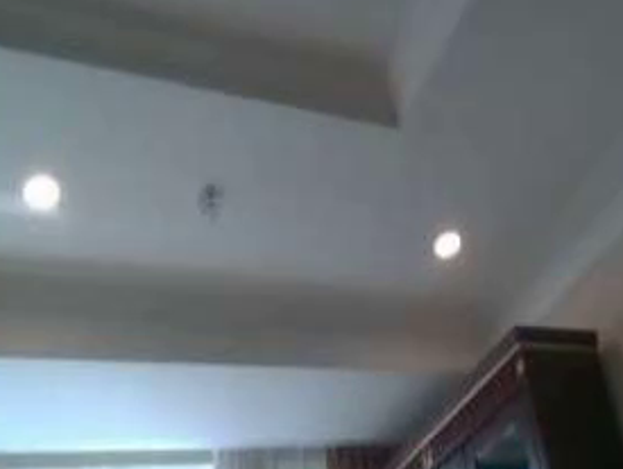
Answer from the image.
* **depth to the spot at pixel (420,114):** 99.2 inches
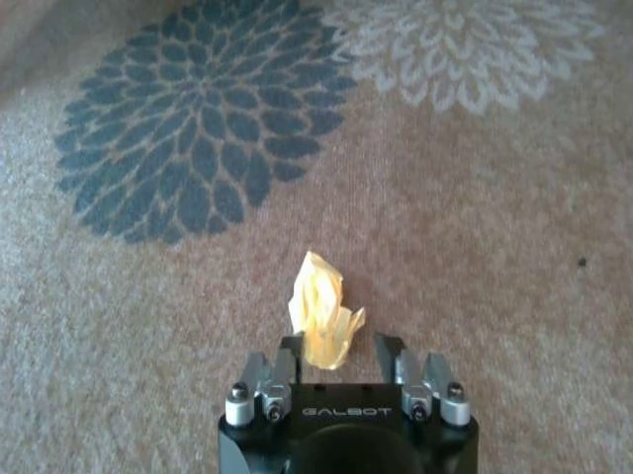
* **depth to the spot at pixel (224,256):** 12.1 inches
